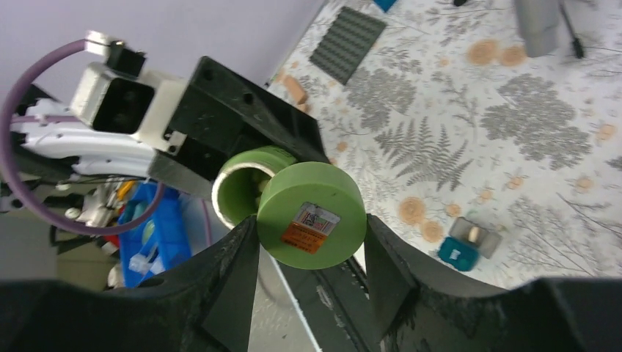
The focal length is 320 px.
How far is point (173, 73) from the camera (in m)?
0.720
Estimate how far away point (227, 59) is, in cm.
75.5
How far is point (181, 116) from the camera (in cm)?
23.8
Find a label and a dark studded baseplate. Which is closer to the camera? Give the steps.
Label: at (314, 223), depth: about 13.5 cm
Dark studded baseplate: at (355, 31), depth: about 59.6 cm
Comparison: 13.5 < 59.6
Answer: label
